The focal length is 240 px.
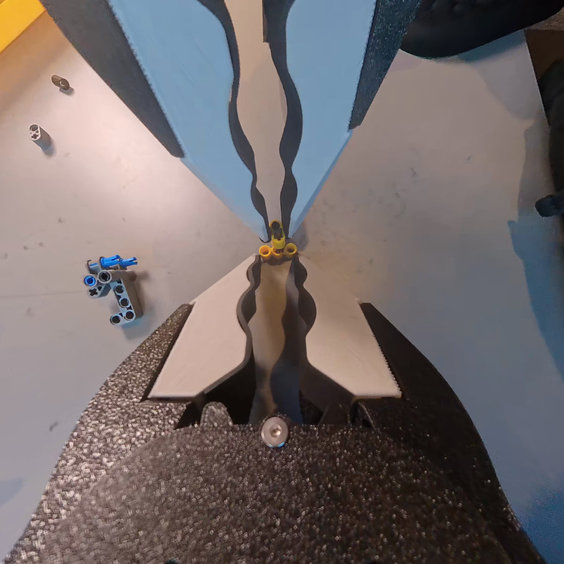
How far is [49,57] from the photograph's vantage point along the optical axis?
0.200 m

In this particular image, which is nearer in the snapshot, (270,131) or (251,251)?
(251,251)

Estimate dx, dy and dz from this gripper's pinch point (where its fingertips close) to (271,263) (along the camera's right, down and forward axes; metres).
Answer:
(-0.007, 0.002, 0.002)

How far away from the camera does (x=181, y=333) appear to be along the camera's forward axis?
0.082 metres

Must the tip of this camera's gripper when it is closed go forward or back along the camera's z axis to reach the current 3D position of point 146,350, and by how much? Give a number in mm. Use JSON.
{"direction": "back", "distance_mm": 77}

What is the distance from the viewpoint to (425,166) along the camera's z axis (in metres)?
0.172

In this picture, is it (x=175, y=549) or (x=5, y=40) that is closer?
(x=175, y=549)

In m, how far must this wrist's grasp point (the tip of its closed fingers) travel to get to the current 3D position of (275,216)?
0.033

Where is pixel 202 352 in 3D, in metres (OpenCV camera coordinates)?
(-0.025, 0.022, 0.075)

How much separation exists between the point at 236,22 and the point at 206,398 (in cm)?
29.9

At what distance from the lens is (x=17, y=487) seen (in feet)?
0.409

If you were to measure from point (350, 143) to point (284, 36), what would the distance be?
0.432 feet

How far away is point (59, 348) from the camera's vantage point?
5.61 inches

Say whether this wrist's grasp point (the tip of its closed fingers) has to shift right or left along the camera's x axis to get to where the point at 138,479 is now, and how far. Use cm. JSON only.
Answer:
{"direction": "left", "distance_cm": 2.7}

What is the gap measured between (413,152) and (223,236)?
15.2 cm

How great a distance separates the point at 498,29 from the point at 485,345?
0.844 feet

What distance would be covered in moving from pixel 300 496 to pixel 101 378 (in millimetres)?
146

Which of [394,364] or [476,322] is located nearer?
[394,364]

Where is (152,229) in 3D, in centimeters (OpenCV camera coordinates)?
(-8.8, -3.6, 16.2)

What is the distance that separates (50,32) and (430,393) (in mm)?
376

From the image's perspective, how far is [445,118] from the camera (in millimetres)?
182

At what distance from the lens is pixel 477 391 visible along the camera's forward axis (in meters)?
0.135

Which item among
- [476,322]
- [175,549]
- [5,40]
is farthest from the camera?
[5,40]

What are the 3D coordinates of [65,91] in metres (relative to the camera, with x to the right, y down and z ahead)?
(-0.175, -0.154, 0.191)

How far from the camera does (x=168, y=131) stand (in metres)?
0.076

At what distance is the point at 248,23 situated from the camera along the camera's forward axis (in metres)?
0.209

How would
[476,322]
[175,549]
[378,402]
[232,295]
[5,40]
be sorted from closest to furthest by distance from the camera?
[175,549], [378,402], [232,295], [476,322], [5,40]
